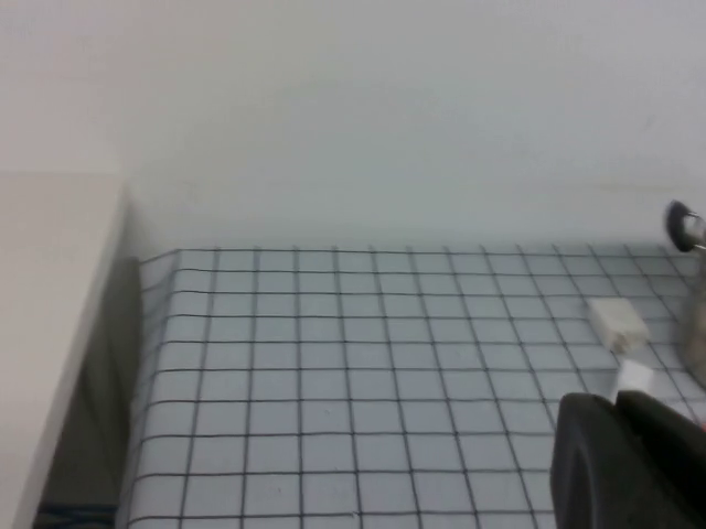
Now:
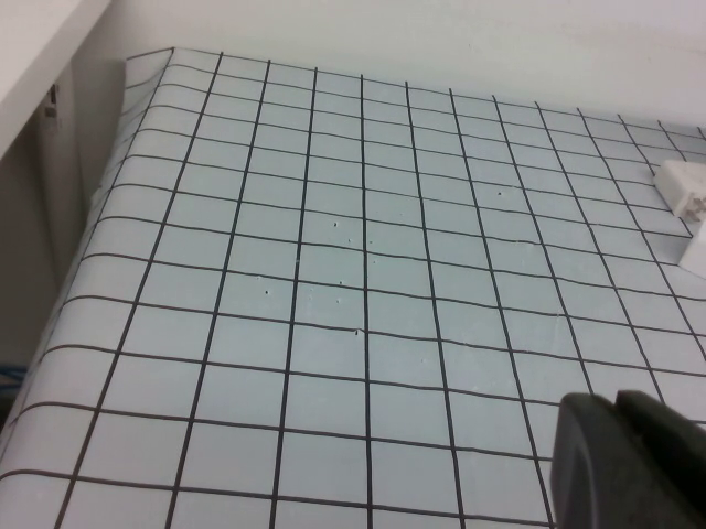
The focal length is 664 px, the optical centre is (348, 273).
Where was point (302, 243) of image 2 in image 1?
[302, 434]
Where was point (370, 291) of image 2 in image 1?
[360, 473]
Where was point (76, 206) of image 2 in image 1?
[109, 380]
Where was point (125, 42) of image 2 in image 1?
[137, 250]
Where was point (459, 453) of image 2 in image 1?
out of view
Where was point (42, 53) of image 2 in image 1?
[83, 315]
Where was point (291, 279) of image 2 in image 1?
[297, 472]
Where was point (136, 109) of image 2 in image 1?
[155, 316]
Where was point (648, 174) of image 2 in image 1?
[581, 308]
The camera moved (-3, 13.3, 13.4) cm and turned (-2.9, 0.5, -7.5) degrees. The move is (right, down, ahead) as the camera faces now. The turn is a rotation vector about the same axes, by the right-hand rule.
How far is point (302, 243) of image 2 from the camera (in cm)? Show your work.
Same point in image 1: (302, 434)
Lens distortion: small
With the camera's turn undone = (302, 434) rotated by (2.9, -0.5, 7.5) degrees = (278, 391)
Disparity in y = 391 − 243 = 148 px
Pixels from centre = 391 − 273 = 118 px
Depth = (focal length × move down − pixels from centre × move ahead) ÷ disparity = (664 × 13.3 − 118 × 13.4) ÷ 148 = (8831.2 − 1581.2) ÷ 148 = 7250 ÷ 148 = 49.0 cm
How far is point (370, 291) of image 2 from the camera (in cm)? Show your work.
Same point in image 1: (360, 473)
Lens distortion: small
With the camera's turn undone = (360, 473) rotated by (2.9, -0.5, 7.5) degrees = (330, 436)
Disparity in y = 436 − 291 = 145 px
Pixels from centre = 436 − 273 = 163 px
Depth = (focal length × move down − pixels from centre × move ahead) ÷ disparity = (664 × 13.3 − 163 × 13.4) ÷ 145 = (8831.2 − 2184.2) ÷ 145 = 6647 ÷ 145 = 45.8 cm
